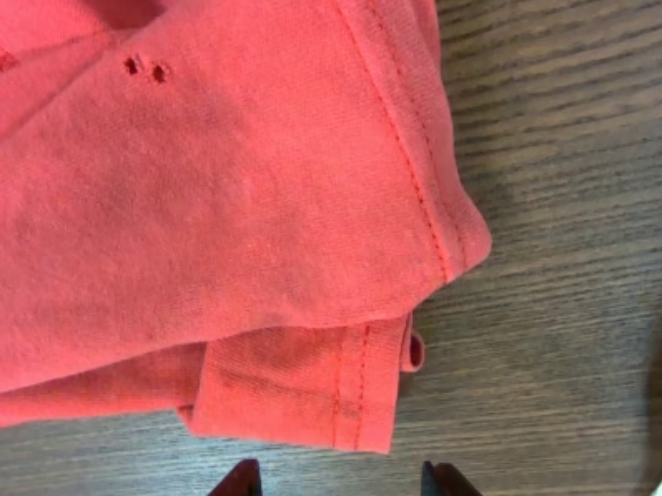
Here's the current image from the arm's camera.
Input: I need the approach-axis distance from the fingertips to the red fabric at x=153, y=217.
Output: about 4.8 cm
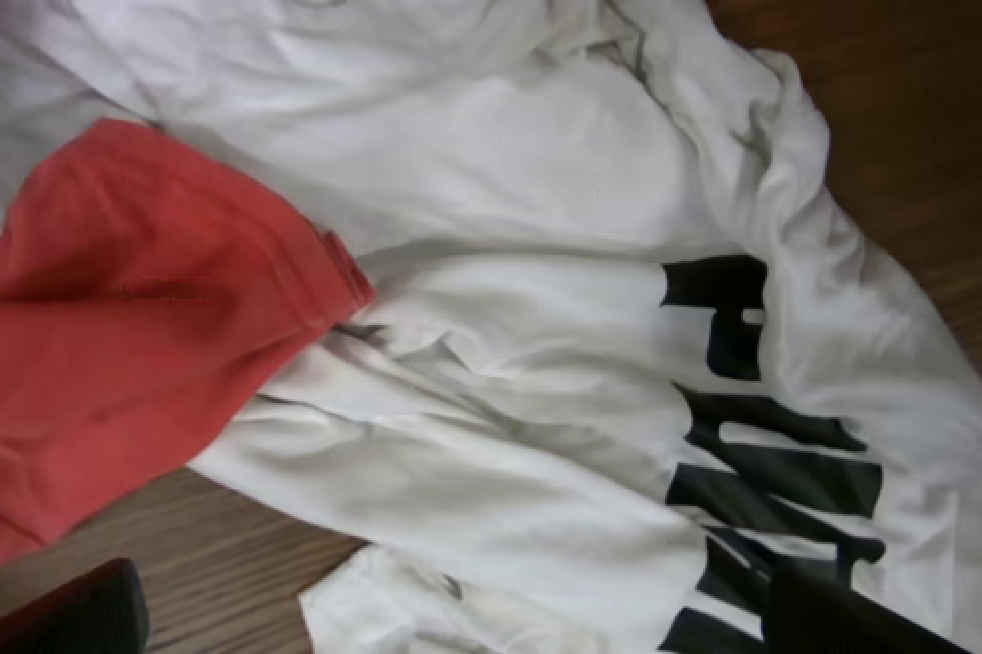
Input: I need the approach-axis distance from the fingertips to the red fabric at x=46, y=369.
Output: about 8.9 cm
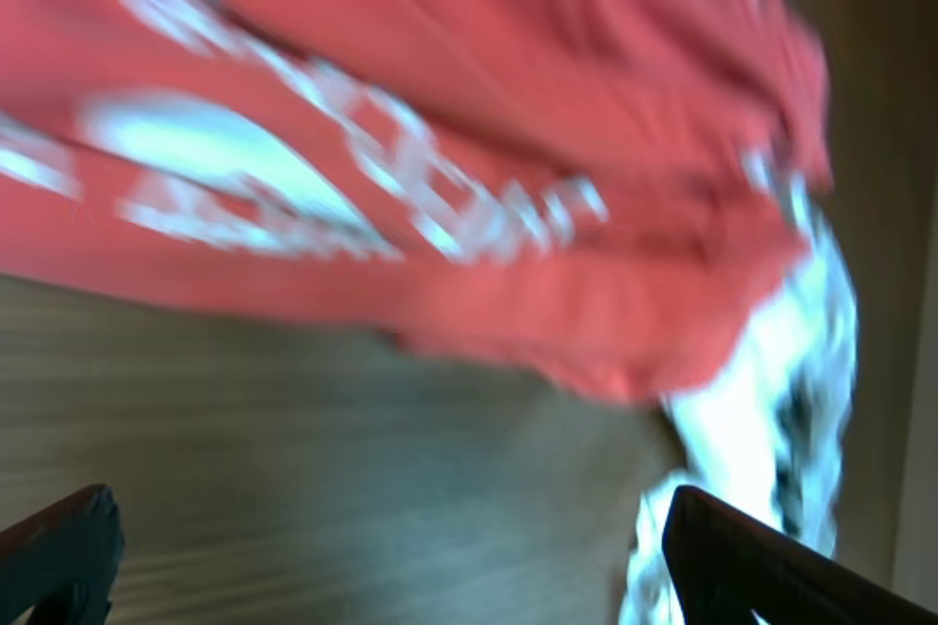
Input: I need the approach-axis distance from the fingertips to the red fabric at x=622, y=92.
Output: about 25.9 cm
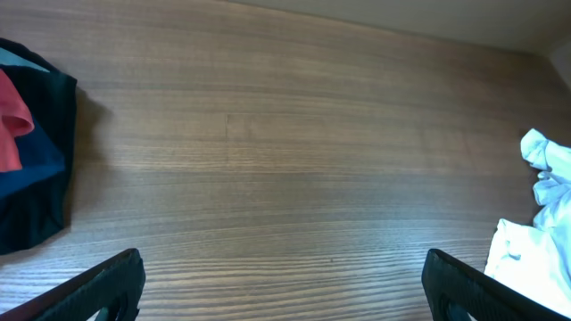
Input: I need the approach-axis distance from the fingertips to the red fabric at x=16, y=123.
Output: about 17.8 cm
